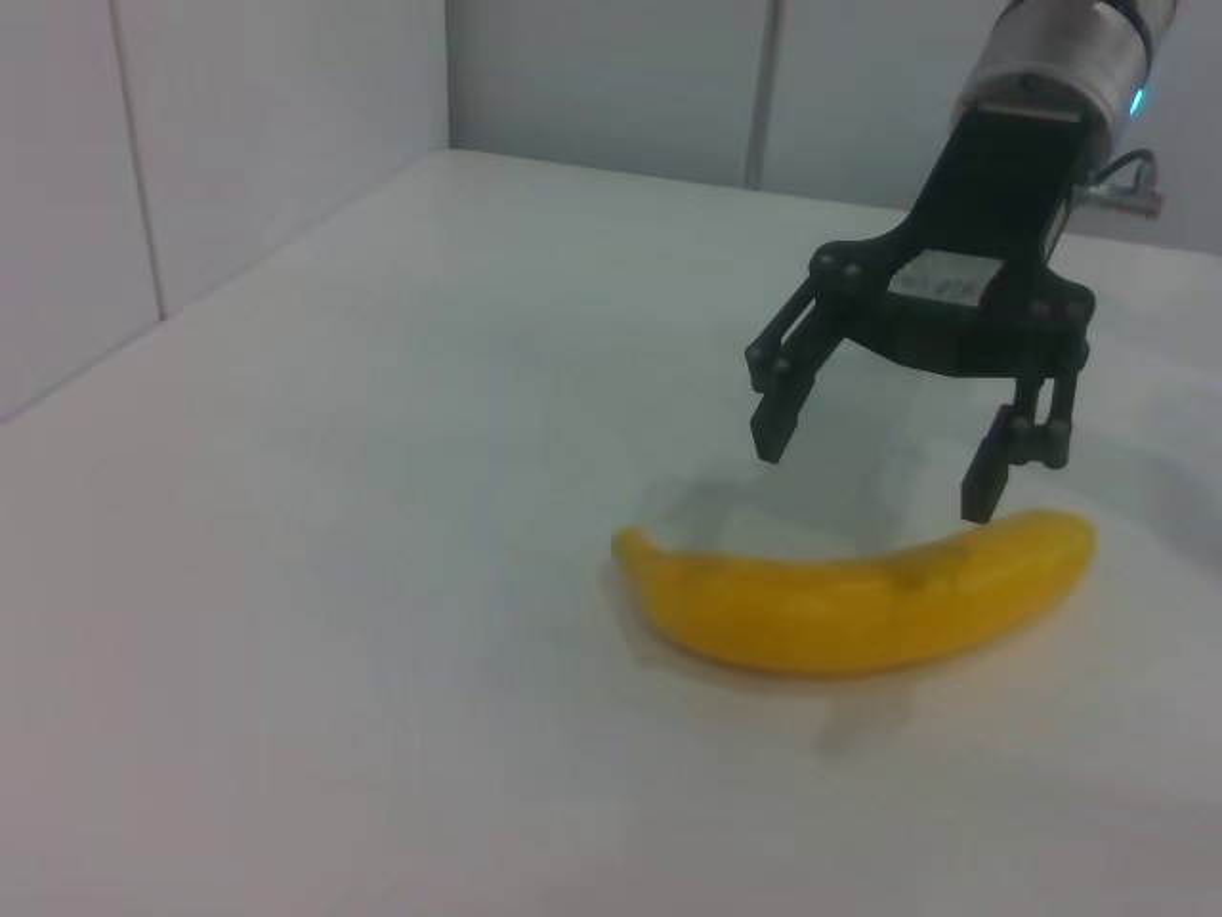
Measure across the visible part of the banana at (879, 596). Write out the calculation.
Actual size ≈ 16.5 cm
Endpoints: (638, 606), (1075, 588)
Apparent size = √((1075 - 638)² + (606 - 588)²) = 437 px
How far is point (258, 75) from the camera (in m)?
0.627
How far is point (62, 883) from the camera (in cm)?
31.4
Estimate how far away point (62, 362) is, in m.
0.530
